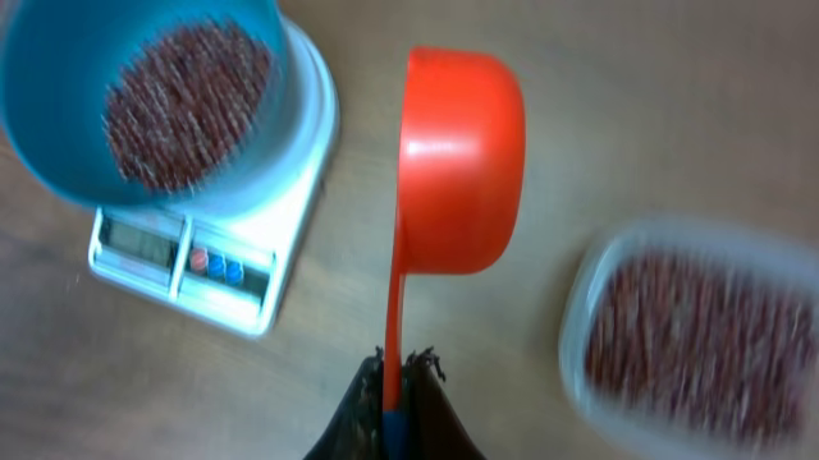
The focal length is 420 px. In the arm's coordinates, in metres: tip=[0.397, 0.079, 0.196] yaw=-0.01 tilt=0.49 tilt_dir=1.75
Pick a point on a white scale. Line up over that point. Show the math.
White scale: at (200, 254)
Going straight down, the gripper lands at: (435, 292)
Gap right in the picture ≈ -0.168 m
Gap up in the picture ≈ 0.025 m
Picture right, in the arm's axes = (cos(yaw), sin(yaw)) = (cos(-0.01), sin(-0.01)) = (1.000, -0.010)
Picture up, in the arm's axes = (-sin(yaw), cos(yaw)) = (0.010, 1.000)
Move = gap right · picture right + gap up · picture up = -0.168 · (1.000, -0.010) + 0.025 · (0.010, 1.000) = (-0.168, 0.027) m
Target = tip + move = (0.397, 0.079) + (-0.168, 0.027) = (0.229, 0.106) m
Distance to move = √((-0.168)² + 0.027²) = 0.170 m
Lined up before the move (within 0.02 m)? 0.170 ≥ 0.02, so no
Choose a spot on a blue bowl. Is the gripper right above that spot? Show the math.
Blue bowl: at (74, 38)
Going straight down, the gripper lands at: (435, 292)
Gap right in the picture ≈ -0.225 m
Gap up in the picture ≈ 0.161 m
Picture right, in the arm's axes = (cos(yaw), sin(yaw)) = (cos(-0.01), sin(-0.01)) = (1.000, -0.010)
Picture up, in the arm's axes = (-sin(yaw), cos(yaw)) = (0.010, 1.000)
Move = gap right · picture right + gap up · picture up = -0.225 · (1.000, -0.010) + 0.161 · (0.010, 1.000) = (-0.223, 0.163) m
Target = tip + move = (0.397, 0.079) + (-0.223, 0.163) = (0.174, 0.242) m
Distance to move = √((-0.223)² + 0.163²) = 0.276 m
Lined up (within 0.02 m)? 0.276 ≥ 0.02, so no
